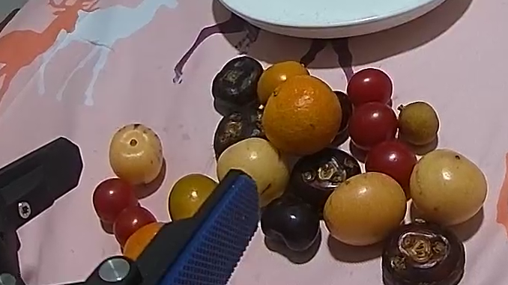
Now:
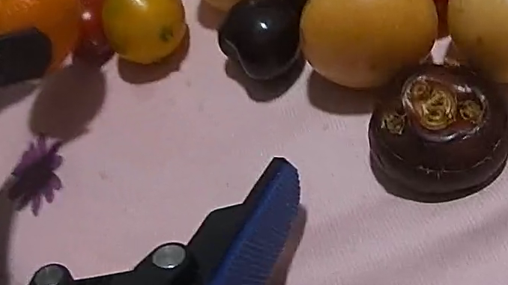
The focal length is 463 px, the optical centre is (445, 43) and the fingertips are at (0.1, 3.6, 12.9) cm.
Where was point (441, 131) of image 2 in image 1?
[426, 262]
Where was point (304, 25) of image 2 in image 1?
[330, 218]
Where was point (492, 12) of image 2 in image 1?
[440, 192]
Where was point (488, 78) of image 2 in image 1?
[442, 225]
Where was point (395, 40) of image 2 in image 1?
[386, 217]
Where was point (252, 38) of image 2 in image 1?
[288, 226]
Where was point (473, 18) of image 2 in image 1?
[430, 197]
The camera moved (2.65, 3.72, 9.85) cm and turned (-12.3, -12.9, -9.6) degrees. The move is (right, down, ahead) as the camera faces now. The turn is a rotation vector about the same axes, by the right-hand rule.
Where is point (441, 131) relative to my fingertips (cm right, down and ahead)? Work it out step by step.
Match in image 1: (426, 262)
Lens distortion: too large to triangulate
Depth by eye: about 12.4 cm
Right of the camera = (x - centre x) * depth / focal length = (441 - 445) * 12.4 / 463 = -0.1 cm
Down from the camera = (y - centre y) * depth / focal length = (131 - 43) * 12.4 / 463 = 2.4 cm
From the fingertips = (right, down, depth) - fingertips = (-0.1, 2.4, 12.4) - (0.1, 3.6, 12.9) = (-0.2, -1.2, -0.5) cm
Would closing now pinch that exact spot? maybe
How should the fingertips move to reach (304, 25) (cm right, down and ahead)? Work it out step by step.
Match in image 1: (330, 218)
Lens distortion: too large to triangulate
Depth by eye: about 14.0 cm
Right of the camera = (x - centre x) * depth / focal length = (304 - 445) * 14.0 / 463 = -4.3 cm
Down from the camera = (y - centre y) * depth / focal length = (25 - 43) * 14.0 / 463 = -0.5 cm
From the fingertips = (right, down, depth) - fingertips = (-4.3, -0.5, 14.0) - (0.1, 3.6, 12.9) = (-4.4, -4.1, 1.1) cm
Would closing now pinch that exact spot? no
